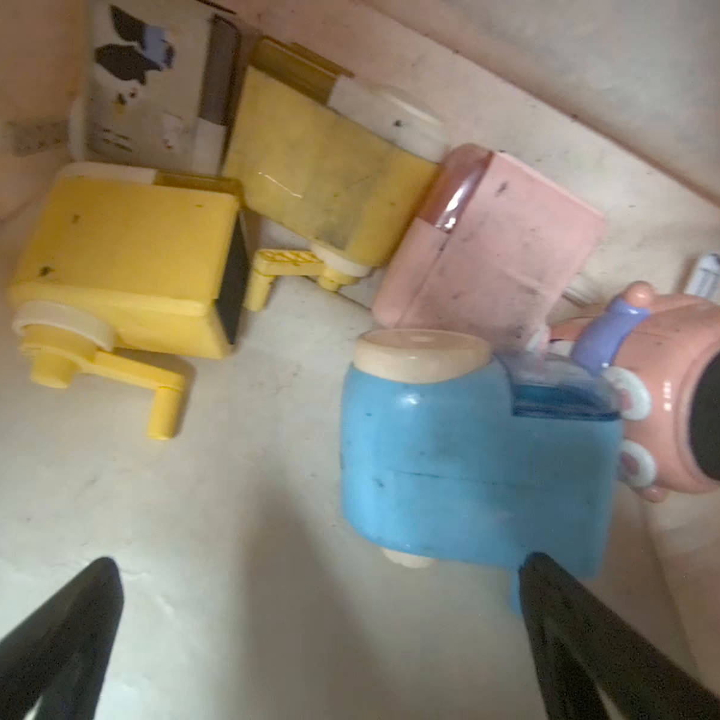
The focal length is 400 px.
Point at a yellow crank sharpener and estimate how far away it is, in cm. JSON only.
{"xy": [134, 261], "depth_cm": 15.3}
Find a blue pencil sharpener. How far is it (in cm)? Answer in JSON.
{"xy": [482, 438], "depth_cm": 12.3}
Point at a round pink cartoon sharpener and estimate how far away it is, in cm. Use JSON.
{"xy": [705, 368], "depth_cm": 13.1}
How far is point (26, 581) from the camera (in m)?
0.135
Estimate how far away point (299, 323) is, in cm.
20.3
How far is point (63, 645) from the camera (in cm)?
7.5
